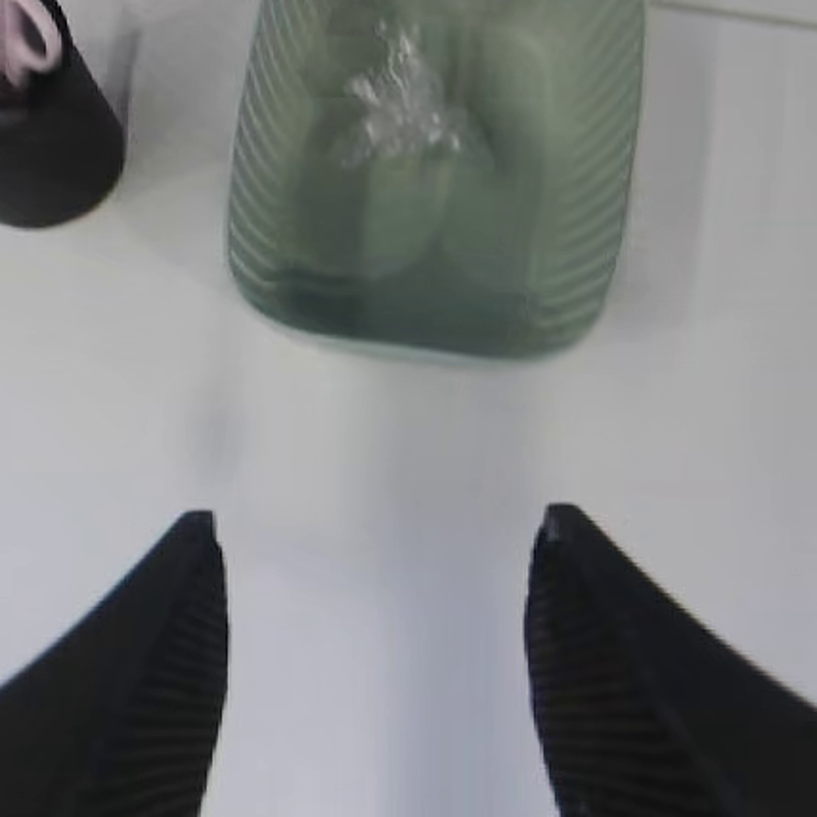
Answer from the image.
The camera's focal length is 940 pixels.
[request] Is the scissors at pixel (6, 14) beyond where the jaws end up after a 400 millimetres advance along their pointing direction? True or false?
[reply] false
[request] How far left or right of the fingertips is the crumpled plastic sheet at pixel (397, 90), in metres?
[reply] 0.018 metres right
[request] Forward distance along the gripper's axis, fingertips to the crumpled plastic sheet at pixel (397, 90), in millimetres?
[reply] ~366 millimetres
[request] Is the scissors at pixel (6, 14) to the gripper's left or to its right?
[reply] left
